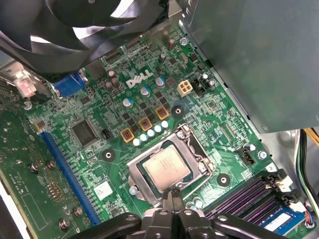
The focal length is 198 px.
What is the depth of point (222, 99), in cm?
19.1
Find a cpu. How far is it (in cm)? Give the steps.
Pixel: (165, 167)
Edge pixels: (150, 177), (181, 157)
Size in the image = sqrt((181 - 150)**2 + (177 - 157)**2) = 37 px
Real size ~ 3.2 cm
Depth = focal length * real size / size in the image = 198 * 3.2 / 37 = 17.1 cm
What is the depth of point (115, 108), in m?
0.185
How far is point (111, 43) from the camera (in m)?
0.138
